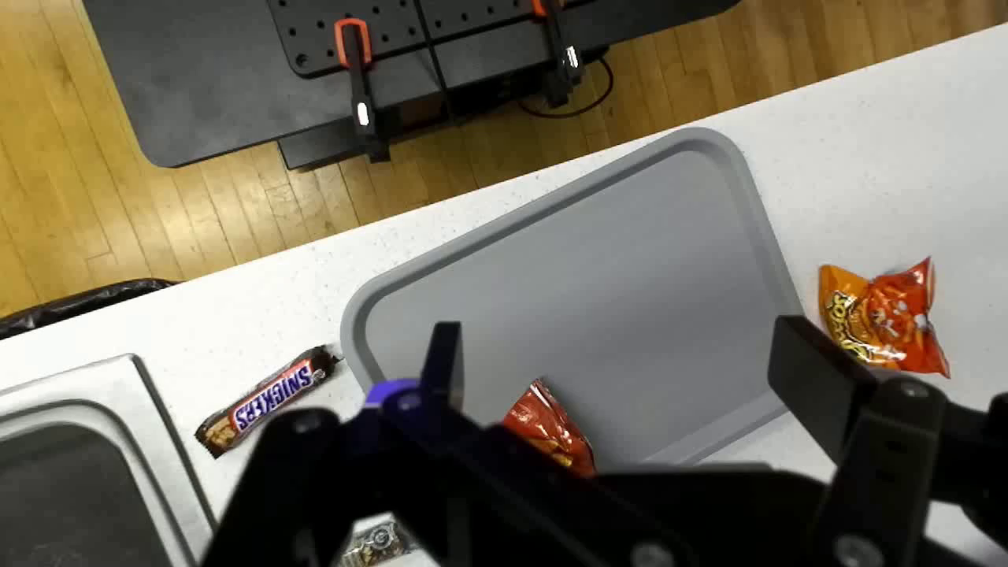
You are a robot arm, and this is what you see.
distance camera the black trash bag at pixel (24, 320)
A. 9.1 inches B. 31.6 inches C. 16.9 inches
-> B
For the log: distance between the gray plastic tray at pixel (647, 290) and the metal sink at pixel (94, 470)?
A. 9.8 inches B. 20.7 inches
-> B
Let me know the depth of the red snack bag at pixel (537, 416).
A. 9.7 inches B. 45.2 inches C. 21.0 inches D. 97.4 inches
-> C
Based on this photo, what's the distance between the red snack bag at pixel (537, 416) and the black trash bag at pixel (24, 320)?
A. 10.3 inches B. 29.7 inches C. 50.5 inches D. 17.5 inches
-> B
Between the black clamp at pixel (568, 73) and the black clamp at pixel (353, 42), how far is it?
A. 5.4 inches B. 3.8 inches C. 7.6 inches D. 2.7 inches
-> C
